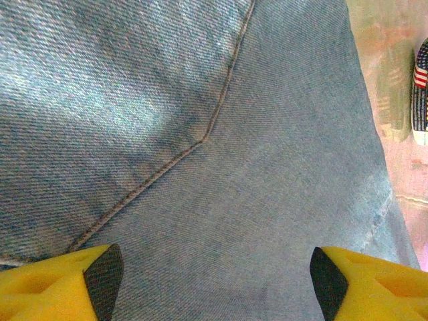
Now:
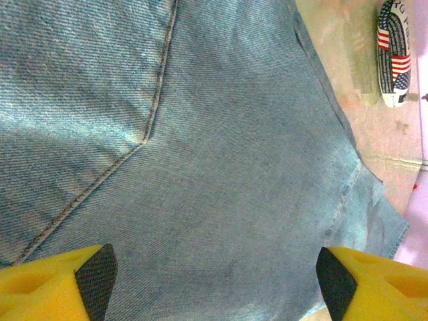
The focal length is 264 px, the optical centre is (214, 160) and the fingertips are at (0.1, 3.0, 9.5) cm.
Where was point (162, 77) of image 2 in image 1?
[231, 72]
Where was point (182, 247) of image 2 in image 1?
[221, 262]
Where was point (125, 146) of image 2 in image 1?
[185, 142]
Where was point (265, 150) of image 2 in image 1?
[308, 167]
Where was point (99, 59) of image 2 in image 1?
[178, 41]
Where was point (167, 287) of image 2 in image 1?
[206, 305]
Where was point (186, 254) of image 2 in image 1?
[225, 270]
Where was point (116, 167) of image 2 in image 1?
[172, 165]
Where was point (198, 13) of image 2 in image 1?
[271, 10]
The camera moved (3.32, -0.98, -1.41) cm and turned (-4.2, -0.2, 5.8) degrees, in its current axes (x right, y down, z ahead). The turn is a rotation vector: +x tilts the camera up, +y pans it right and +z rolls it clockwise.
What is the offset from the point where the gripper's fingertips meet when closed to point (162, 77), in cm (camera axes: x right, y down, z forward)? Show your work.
In image 1: (231, 72)
Lens distortion: small
Without the rotation = (231, 72) rotated by (4.2, 0.2, -5.8) degrees = (222, 49)
Shift in x = 222 - 162 = 60 px
Pixels from centre = 222 - 214 = 8 px
Depth = (focal length × move right - pixels from centre × move ahead) / shift = (264 × 3.32 - 8 × (-1.41)) / 60 = (876.48 - (-11.28)) / 60 = 887.76 / 60 = 14.8 cm
Right of the camera = (x - centre x) × depth / focal length = (162 - 214) × 14.8 / 264 = -2.9 cm
Down from the camera = (y - centre y) × depth / focal length = (77 - 160) × 14.8 / 264 = -4.7 cm
From the fingertips = (right, down, depth) - fingertips = (-2.9, -4.7, 14.8) - (0.1, 3.0, 9.5) = (-3.0, -7.7, 5.3) cm
Between the fingers? no
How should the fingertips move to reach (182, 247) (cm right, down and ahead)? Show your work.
In image 1: (221, 262)
Lens distortion: small
Without the rotation = (221, 262) rotated by (4.2, 0.2, -5.8) degrees = (231, 239)
Shift in x = 231 - 182 = 49 px
Pixels from centre = 231 - 214 = 17 px
Depth = (focal length × move right - pixels from centre × move ahead) / shift = (264 × 3.32 - 17 × (-1.41)) / 49 = (876.48 - (-23.97)) / 49 = 900.45 / 49 = 18.4 cm
Right of the camera = (x - centre x) × depth / focal length = (182 - 214) × 18.4 / 264 = -2.2 cm
Down from the camera = (y - centre y) × depth / focal length = (247 - 160) × 18.4 / 264 = 6.1 cm
From the fingertips = (right, down, depth) - fingertips = (-2.2, 6.1, 18.4) - (0.1, 3.0, 9.5) = (-2.3, 3.1, 8.9) cm
Between the fingers? no
